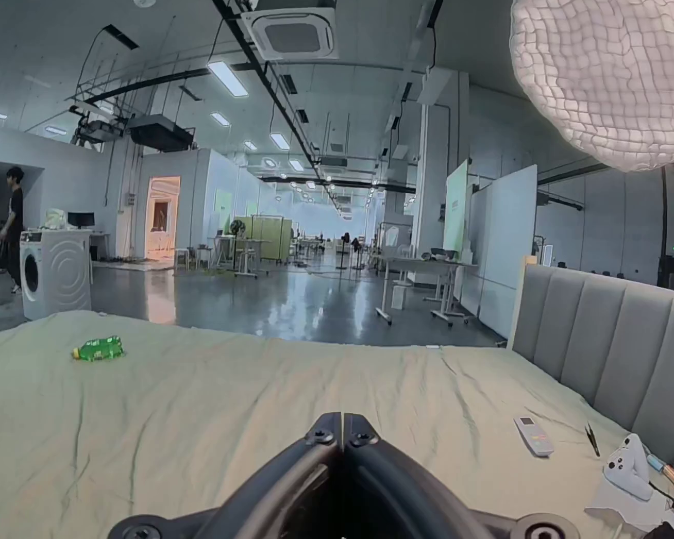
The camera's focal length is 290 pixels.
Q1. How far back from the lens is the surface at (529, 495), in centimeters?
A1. about 30.4 centimeters

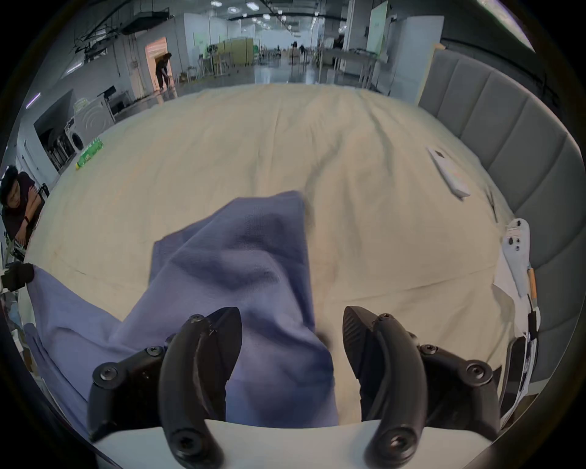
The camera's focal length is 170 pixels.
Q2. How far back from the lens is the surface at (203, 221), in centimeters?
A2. about 16.5 centimeters

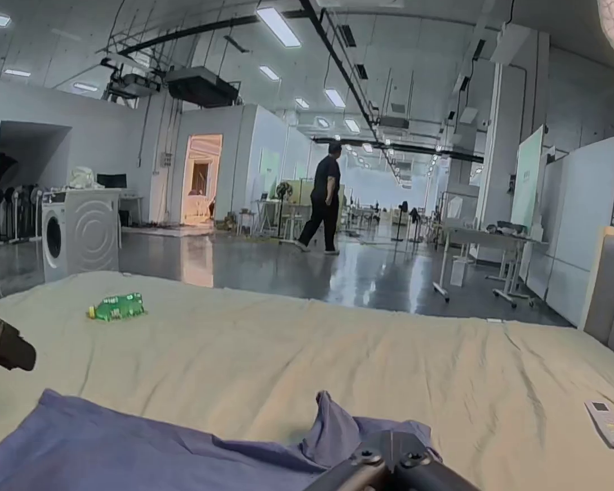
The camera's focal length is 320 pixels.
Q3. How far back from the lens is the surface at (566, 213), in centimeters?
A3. about 254.0 centimeters

